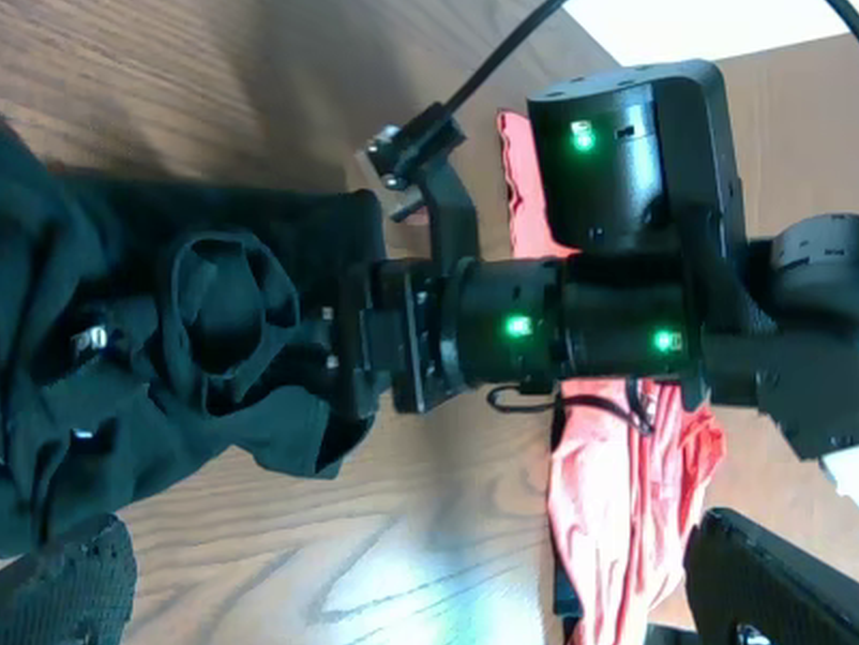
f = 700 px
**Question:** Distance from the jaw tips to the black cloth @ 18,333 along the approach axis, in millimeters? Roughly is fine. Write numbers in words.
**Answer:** one hundred sixty-four millimetres

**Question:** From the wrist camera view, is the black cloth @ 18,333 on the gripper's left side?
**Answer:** yes

